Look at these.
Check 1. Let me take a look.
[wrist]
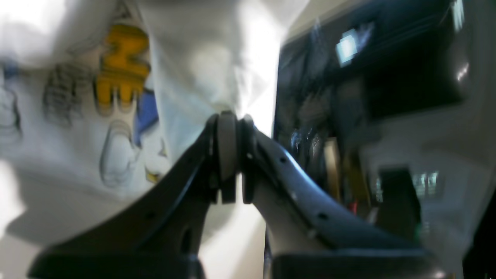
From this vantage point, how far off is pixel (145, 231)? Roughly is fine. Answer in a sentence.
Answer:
Pixel (145, 231) is at a depth of 5 cm.
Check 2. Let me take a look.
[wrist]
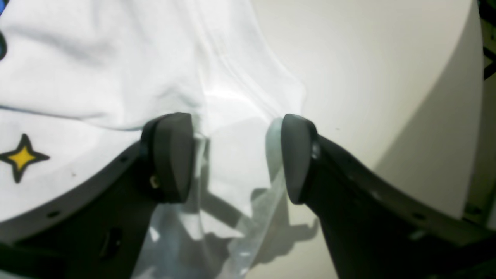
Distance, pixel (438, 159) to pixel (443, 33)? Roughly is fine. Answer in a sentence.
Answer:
The distance of pixel (438, 159) from pixel (443, 33) is about 11 cm.
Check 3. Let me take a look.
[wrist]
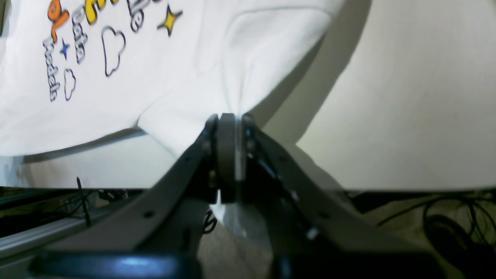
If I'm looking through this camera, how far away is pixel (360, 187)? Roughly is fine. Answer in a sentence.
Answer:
Pixel (360, 187) lies at roughly 13 cm from the camera.
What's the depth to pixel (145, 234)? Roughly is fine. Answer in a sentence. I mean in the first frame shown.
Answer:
By my estimate, pixel (145, 234) is 5 cm from the camera.
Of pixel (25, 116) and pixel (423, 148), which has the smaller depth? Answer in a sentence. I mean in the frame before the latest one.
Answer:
Of pixel (423, 148) and pixel (25, 116), the one nearer the lens is pixel (25, 116).
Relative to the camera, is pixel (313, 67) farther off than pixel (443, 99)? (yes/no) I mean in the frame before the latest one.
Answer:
no
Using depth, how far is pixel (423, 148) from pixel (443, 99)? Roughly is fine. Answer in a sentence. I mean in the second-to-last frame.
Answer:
The distance from pixel (423, 148) to pixel (443, 99) is 5 cm.
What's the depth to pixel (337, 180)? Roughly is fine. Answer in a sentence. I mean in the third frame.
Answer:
The camera is separated from pixel (337, 180) by 14 cm.
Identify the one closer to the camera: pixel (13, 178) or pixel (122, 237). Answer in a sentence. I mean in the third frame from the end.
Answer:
Looking at pixel (13, 178) and pixel (122, 237), the camera sits closer to pixel (122, 237).
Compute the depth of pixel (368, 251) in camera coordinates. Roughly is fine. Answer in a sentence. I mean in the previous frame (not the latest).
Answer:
Along the camera's viewing axis, pixel (368, 251) is 6 cm out.
